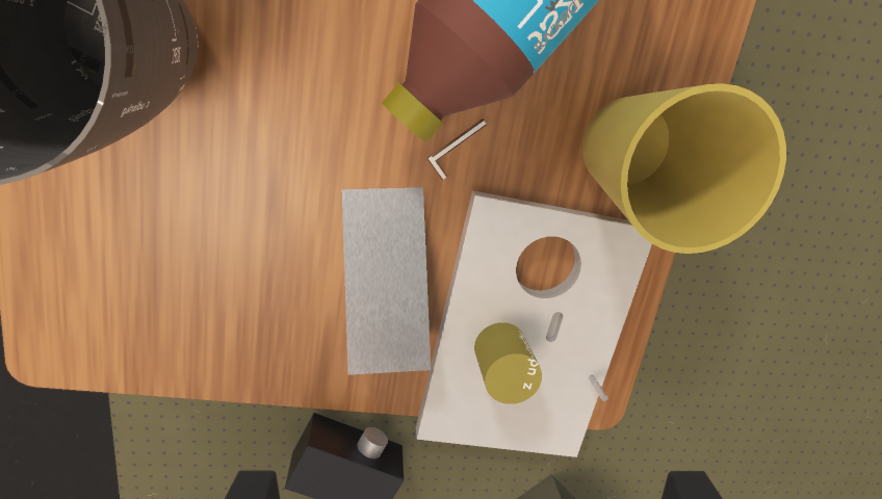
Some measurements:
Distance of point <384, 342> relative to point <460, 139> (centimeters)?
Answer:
12.3
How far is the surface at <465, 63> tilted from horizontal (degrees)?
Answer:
33
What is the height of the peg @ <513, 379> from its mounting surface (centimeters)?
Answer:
3.8
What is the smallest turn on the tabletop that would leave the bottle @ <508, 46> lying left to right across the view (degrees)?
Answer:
48
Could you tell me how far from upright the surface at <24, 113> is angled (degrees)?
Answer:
7
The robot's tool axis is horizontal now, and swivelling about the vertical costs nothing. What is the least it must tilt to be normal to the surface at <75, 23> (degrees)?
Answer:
90
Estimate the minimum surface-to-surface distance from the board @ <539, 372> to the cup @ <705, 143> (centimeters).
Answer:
1.6
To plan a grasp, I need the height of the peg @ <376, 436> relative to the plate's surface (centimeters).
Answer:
1.1
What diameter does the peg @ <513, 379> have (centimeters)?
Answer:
3.3
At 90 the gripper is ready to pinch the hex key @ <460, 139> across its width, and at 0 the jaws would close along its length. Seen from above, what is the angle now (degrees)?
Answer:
36
